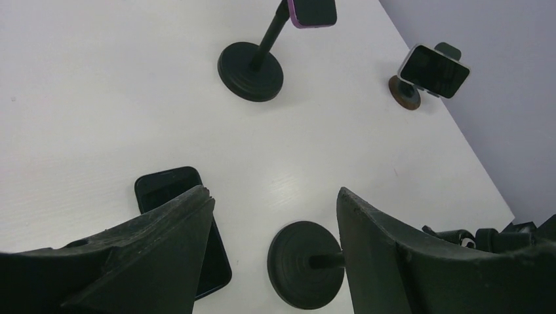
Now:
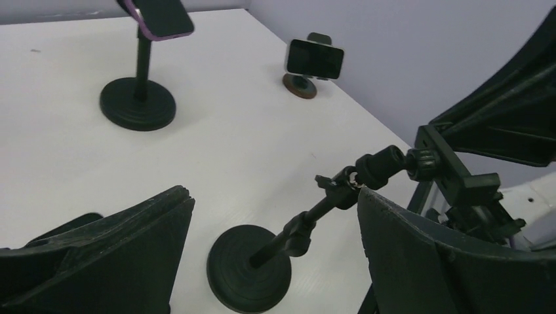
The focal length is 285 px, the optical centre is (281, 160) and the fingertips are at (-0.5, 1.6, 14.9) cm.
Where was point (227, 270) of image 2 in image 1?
[287, 260]
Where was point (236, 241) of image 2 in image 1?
[300, 236]
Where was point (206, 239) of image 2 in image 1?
[274, 224]
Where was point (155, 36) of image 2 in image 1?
[300, 24]
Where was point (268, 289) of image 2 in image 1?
[317, 292]
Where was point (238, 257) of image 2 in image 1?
[300, 252]
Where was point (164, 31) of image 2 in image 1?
[309, 20]
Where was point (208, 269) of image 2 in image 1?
[270, 255]
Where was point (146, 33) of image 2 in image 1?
[292, 20]
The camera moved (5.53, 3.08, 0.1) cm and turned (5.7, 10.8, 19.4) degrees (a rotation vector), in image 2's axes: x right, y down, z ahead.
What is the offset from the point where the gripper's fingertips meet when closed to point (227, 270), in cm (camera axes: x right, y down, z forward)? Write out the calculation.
Same point in image 1: (287, 260)
Lens distortion: small
Corrected for the turn = (287, 260) rotated by (-5.7, -10.8, -19.4) degrees = (273, 294)
Disparity in x = 273 - 227 = 46 px
Pixels from centre = 273 - 281 = -8 px
Depth = (focal length × move right - pixels from centre × move ahead) / disparity = (285 × 5.53 - (-8) × 0.1) / 46 = (1576.05 - (-0.8)) / 46 = 1576.85 / 46 = 34.3 cm
Right of the camera = (x - centre x) × depth / focal length = (227 - 281) × 34.3 / 285 = -6.5 cm
Down from the camera = (y - centre y) × depth / focal length = (270 - 160) × 34.3 / 285 = 13.2 cm
Offset = (right, down, depth) - fingertips = (-6.5, 13.2, 34.3) - (-0.5, 1.6, 14.9) = (-6.0, 11.6, 19.4) cm
Between the fingers? no
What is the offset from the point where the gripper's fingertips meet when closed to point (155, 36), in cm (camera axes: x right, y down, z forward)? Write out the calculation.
Same point in image 1: (300, 24)
Lens distortion: small
Corrected for the turn = (300, 24) rotated by (-5.7, -10.8, -19.4) degrees = (207, 65)
Disparity in x = 207 - 155 = 52 px
Pixels from centre = 207 - 281 = -74 px
Depth = (focal length × move right - pixels from centre × move ahead) / disparity = (285 × 5.53 - (-74) × 0.1) / 52 = (1576.05 - (-7.4)) / 52 = 1583.45 / 52 = 30.5 cm
Right of the camera ≈ -13.7 cm
Down from the camera ≈ -13.4 cm
Offset = (right, down, depth) - fingertips = (-13.7, -13.4, 30.5) - (-0.5, 1.6, 14.9) = (-13.2, -15.0, 15.6) cm
Between the fingers? no
